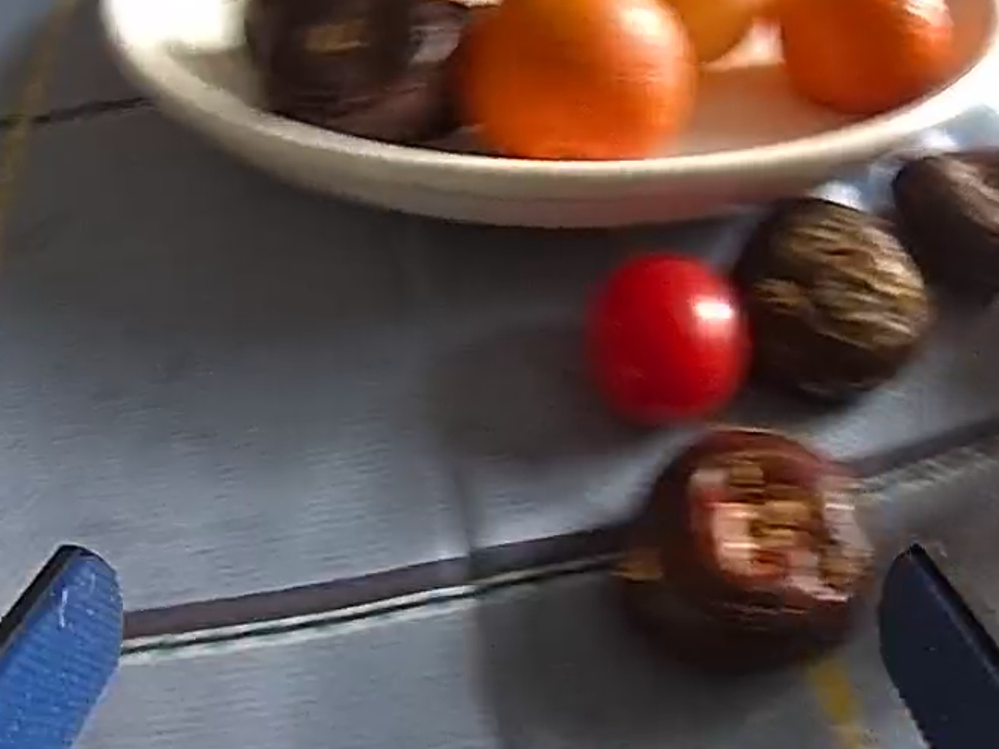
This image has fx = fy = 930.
<question>I need the width of the tomato @ [666, 329]. (Unit: cm)</question>
<answer>2.9 cm.</answer>
<question>how far away is the white plate @ [170, 0] from the camera in this shot
(Unit: cm)</question>
<answer>24.5 cm.</answer>
<question>Depth check: which is nearer the camera, the tomato @ [666, 329] or the dark brown fruit @ [751, 555]?</question>
<answer>The dark brown fruit.</answer>
